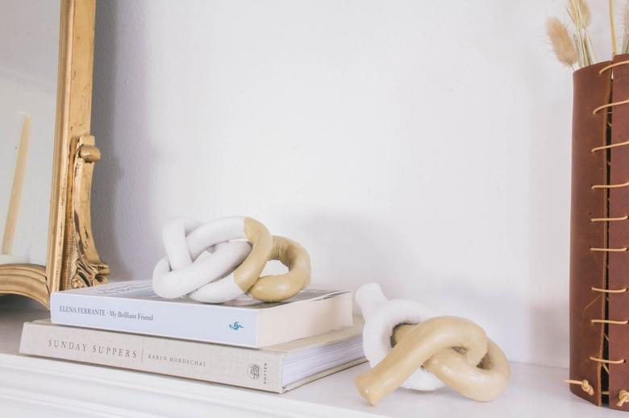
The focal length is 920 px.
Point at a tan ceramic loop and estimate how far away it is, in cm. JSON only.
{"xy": [441, 360], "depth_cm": 74.0}
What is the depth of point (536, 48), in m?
0.92
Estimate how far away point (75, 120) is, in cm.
111.8
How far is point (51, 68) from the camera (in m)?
1.14
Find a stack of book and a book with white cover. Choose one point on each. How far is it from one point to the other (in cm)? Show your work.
Stack of book: pixel (201, 336), depth ≈ 80.3 cm
Book with white cover: pixel (201, 354), depth ≈ 79.4 cm
Gap in the image plane ≈ 1.5 cm
Depth gap = 80.3 - 79.4 = 0.9 cm
Straight-line distance = √(gap in the image plane² + depth gap²) = √(1.5² + 0.9²) = 1.7 cm
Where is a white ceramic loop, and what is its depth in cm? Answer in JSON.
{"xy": [385, 326], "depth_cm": 78.2}
